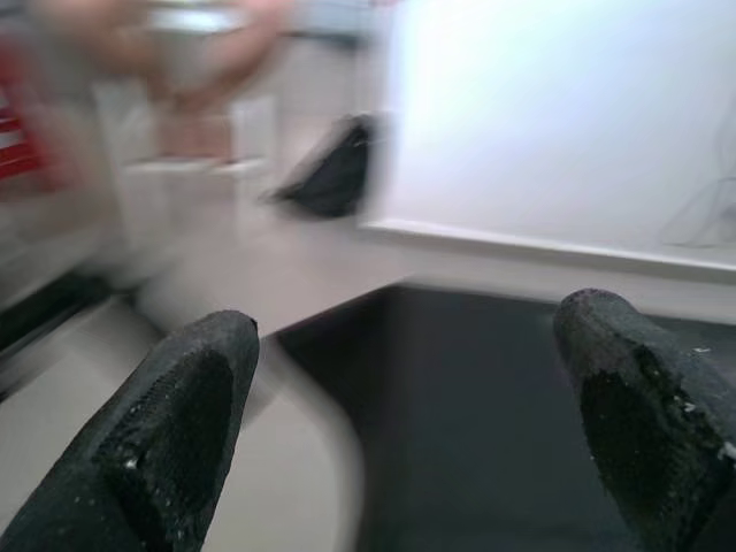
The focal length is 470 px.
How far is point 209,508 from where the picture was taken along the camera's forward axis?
77 millimetres

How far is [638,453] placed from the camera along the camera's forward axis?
0.07m

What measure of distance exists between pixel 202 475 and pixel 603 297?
0.08 metres

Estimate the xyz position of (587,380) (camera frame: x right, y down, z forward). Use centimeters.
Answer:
(3.9, 1.9, 8.4)

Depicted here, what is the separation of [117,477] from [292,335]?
13.54 inches

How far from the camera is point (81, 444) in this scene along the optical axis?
6.3 centimetres

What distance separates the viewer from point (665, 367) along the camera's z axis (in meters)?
0.07

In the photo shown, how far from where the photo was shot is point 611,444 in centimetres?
7.9

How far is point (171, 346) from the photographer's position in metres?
0.08

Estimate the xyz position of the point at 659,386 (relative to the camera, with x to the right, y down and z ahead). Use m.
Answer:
(0.041, 0.016, 0.067)

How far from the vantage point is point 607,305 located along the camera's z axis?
0.09 meters

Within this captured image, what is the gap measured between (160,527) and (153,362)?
0.079 ft

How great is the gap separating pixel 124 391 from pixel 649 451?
7.9 centimetres

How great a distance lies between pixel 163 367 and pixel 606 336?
73mm

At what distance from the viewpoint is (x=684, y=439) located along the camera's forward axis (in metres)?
0.06

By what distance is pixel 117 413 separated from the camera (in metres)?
0.07

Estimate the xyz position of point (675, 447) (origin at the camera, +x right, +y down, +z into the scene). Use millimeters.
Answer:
(42, 24, 64)
